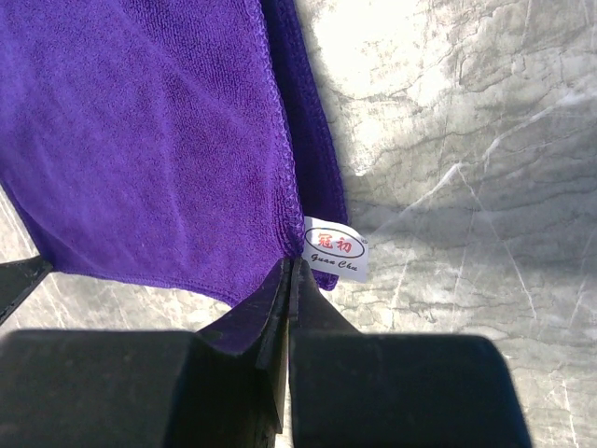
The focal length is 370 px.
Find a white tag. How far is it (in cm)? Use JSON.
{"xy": [337, 251], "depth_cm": 14.6}
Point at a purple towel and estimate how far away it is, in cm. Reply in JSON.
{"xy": [166, 151], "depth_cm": 18.8}
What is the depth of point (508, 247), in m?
0.134
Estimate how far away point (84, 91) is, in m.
0.199
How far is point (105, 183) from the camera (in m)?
0.228
